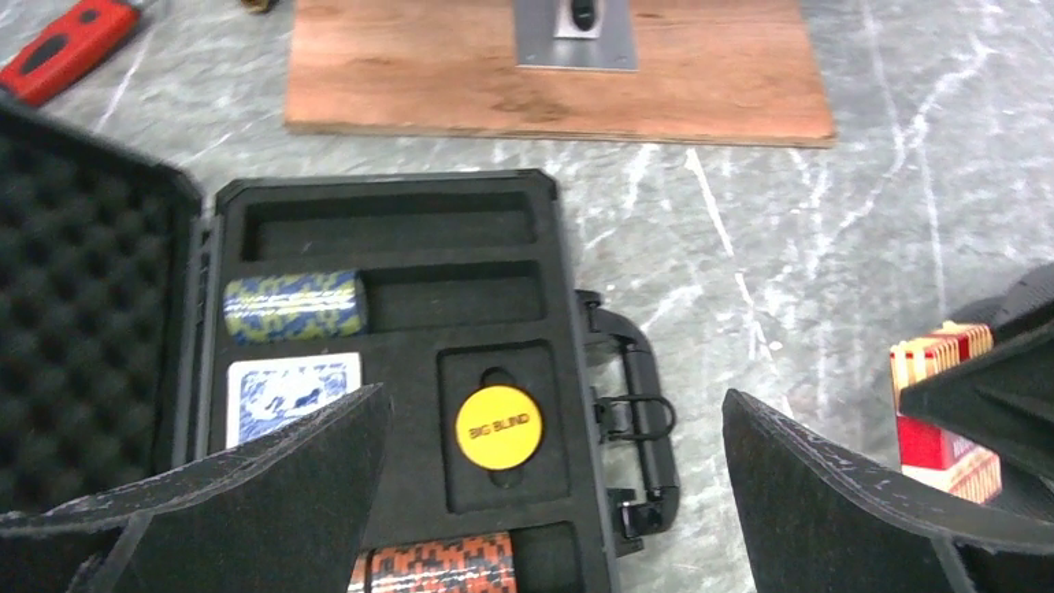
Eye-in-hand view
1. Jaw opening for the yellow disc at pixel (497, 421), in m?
Best guess: 0.05 meters.
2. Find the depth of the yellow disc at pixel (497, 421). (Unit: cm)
About 34 centimeters.
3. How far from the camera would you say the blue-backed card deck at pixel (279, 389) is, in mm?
Depth: 309 millimeters.
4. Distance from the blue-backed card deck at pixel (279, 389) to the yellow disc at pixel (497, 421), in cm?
approx 12 centimeters
